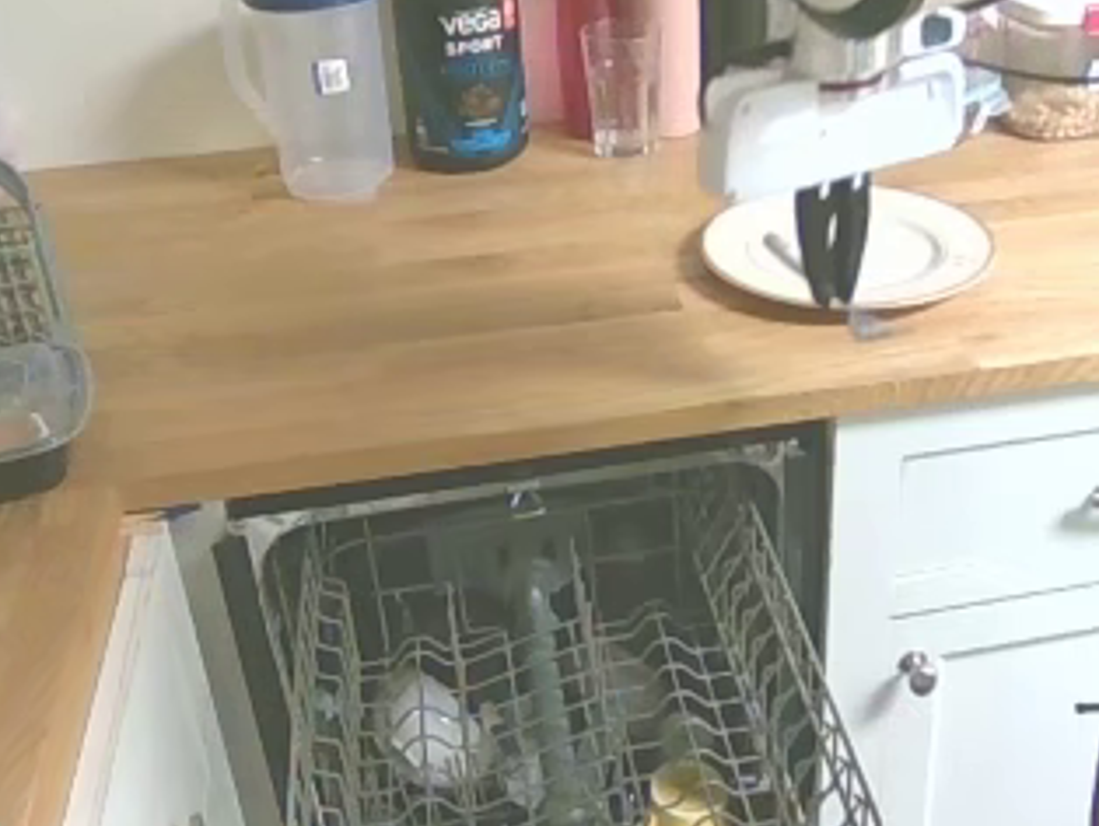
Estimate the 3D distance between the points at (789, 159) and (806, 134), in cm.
2.0
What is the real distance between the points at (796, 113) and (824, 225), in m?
0.089
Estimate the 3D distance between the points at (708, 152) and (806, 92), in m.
0.073
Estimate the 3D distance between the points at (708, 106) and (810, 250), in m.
0.147
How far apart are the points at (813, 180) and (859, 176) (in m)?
0.044
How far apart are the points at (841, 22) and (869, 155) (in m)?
0.199
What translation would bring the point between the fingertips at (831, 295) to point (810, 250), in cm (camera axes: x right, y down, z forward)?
-1.7, -3.1, -2.0
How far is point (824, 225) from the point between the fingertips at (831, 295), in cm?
6.3
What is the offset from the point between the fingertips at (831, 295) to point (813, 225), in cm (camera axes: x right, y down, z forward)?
-1.7, -4.7, -3.9
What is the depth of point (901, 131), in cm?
94.6
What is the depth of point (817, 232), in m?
0.954
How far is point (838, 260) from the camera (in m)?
0.969
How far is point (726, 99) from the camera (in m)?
0.878
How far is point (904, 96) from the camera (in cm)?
94.0
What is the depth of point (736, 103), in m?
0.873
